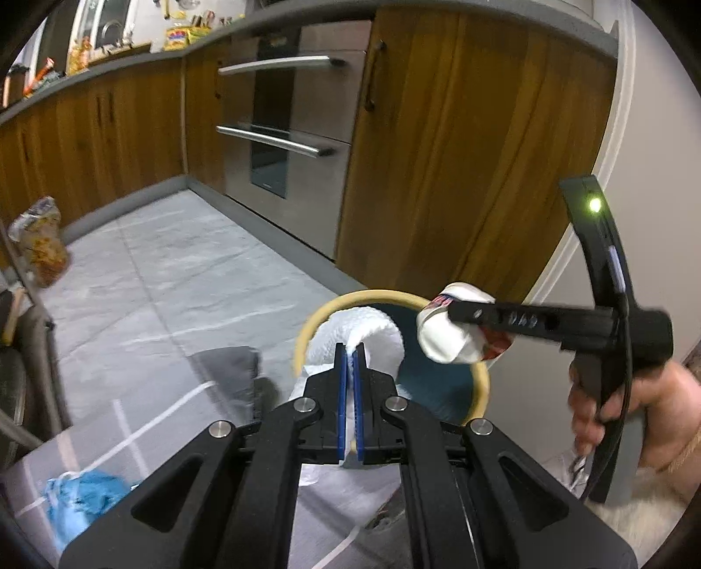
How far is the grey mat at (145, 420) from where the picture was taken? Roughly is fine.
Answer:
From the viewpoint of this photo, the grey mat at (145, 420) is 23 cm away.
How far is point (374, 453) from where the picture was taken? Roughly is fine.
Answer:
From the viewpoint of this photo, point (374, 453) is 6 cm away.
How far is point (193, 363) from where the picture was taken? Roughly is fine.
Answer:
From the viewpoint of this photo, point (193, 363) is 30 cm away.
